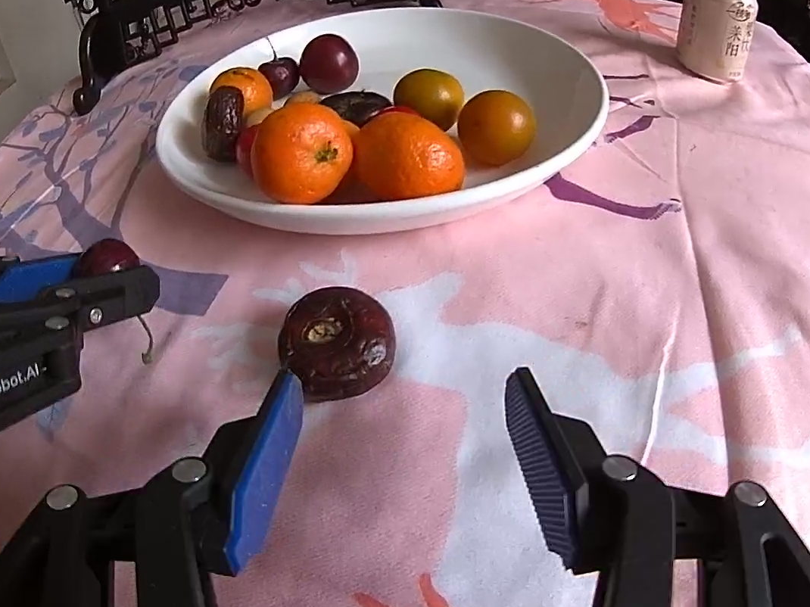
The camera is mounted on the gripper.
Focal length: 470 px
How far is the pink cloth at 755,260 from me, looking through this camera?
About 17 cm
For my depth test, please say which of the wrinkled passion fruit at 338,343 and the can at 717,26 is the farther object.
The can
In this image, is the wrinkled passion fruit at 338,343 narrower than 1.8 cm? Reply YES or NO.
NO
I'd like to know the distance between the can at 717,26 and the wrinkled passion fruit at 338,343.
About 35 cm
